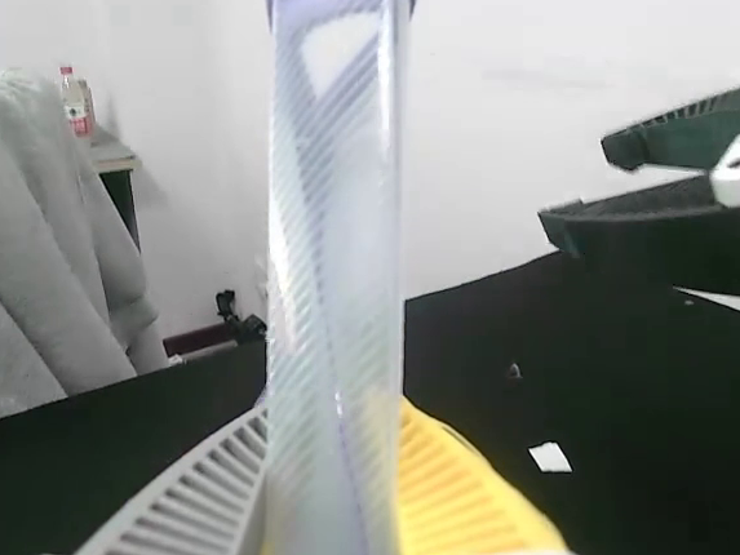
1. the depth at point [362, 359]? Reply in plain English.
In this image, the depth of point [362, 359] is roughly 13.1 centimetres.
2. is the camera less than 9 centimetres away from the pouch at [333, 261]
no
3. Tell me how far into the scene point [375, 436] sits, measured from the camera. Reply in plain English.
In this image, the depth of point [375, 436] is roughly 13.0 centimetres.
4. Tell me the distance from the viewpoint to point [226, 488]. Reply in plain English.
In camera coordinates, point [226, 488] has a depth of 12.4 centimetres.
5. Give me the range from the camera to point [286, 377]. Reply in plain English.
The distance from the camera to point [286, 377] is 13.4 centimetres.
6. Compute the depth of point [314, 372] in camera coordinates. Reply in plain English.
The distance from the camera to point [314, 372] is 13.1 centimetres.
